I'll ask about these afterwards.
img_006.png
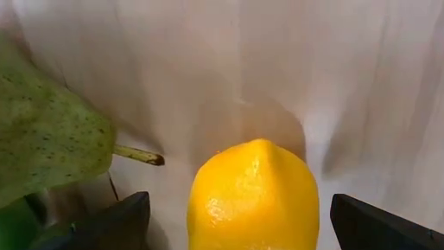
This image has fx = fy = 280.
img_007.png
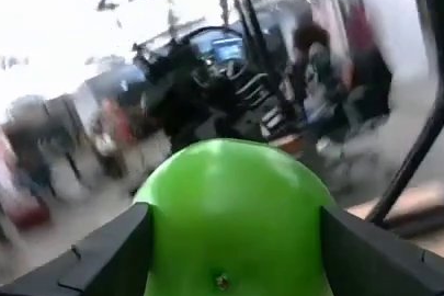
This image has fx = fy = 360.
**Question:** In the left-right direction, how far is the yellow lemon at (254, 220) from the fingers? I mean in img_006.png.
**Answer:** Close to 0.1 cm right.

